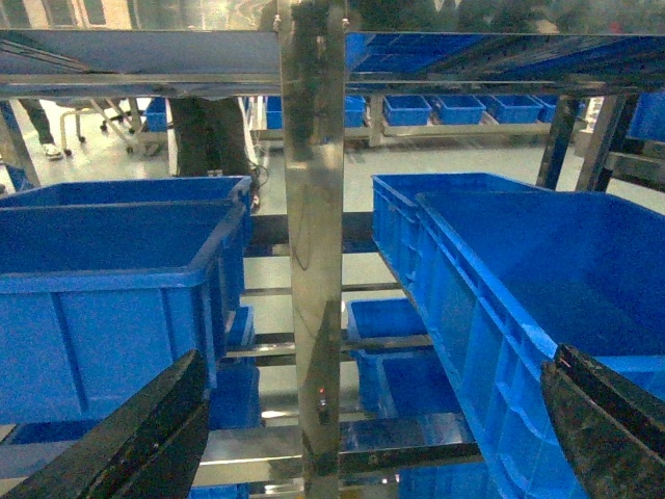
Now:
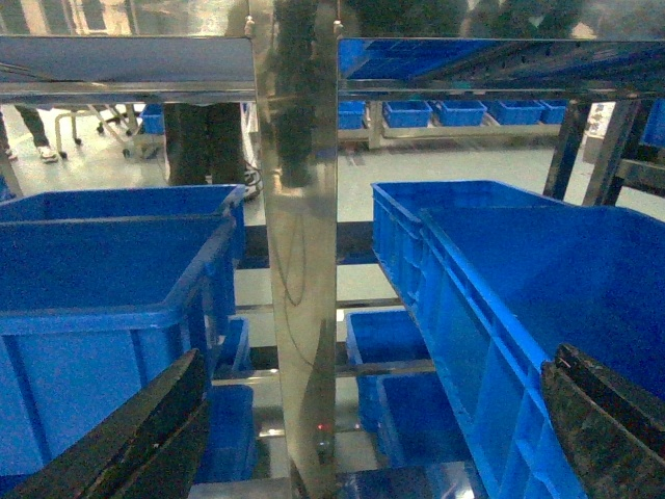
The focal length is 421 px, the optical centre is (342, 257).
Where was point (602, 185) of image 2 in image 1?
[591, 177]
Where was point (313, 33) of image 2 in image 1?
[324, 29]
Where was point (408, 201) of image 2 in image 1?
[406, 189]
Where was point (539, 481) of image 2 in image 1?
[514, 412]
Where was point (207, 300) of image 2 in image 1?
[222, 275]
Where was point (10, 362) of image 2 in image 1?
[57, 316]
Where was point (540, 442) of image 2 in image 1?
[515, 380]
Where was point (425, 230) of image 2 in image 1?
[421, 212]
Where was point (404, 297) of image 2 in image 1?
[402, 279]
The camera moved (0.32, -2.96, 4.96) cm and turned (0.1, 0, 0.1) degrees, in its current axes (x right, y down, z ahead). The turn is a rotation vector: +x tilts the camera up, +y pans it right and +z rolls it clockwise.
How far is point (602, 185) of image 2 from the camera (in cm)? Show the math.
Same point in image 1: (591, 177)
Lens distortion: small
Without the rotation = (591, 177) rotated by (-0.1, 0, -0.1) degrees = (591, 177)
Parallax in x = 591 - 602 = -11 px
Pixels from centre = 591 - 342 = 249 px
Depth = (focal length * move right - pixels from centre * move ahead) / parallax = (421 * 0.32 - 249 * 4.96) / (-11) = (134.72 - 1235.04) / (-11) = -1100.32 / (-11) = 100.0 cm
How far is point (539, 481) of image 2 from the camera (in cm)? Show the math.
Same point in image 1: (514, 412)
Lens distortion: small
Without the rotation = (514, 412) rotated by (-0.1, 0, -0.1) degrees = (514, 413)
Parallax in y = 413 - 481 = -68 px
Pixels from centre = 413 - 257 = 156 px
Depth = (focal length * move down - pixels from centre * move ahead) / parallax = (421 * (-2.96) - 156 * 4.96) / (-68) = (-1246.16 - 773.76) / (-68) = -2019.92 / (-68) = 29.7 cm
